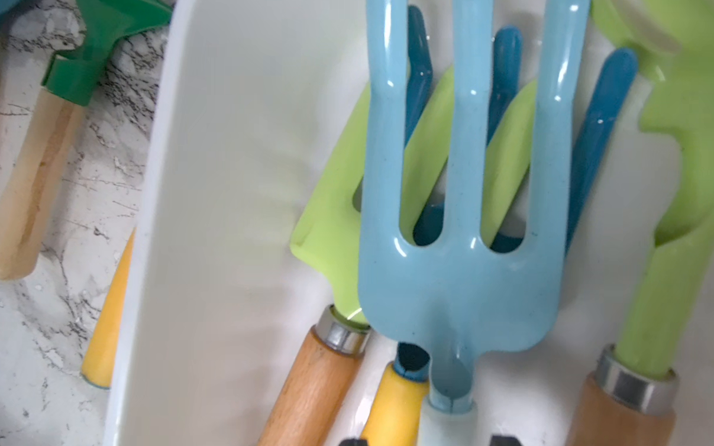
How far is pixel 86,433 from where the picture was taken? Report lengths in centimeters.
22.1
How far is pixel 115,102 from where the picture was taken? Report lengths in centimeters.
21.4
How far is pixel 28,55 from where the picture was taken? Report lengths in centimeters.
24.3
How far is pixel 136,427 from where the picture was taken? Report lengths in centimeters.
11.9
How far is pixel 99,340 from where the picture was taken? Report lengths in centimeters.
17.7
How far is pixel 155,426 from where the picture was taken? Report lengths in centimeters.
12.4
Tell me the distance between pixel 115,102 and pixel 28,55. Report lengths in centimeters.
7.0
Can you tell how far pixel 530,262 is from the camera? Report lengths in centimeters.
10.5
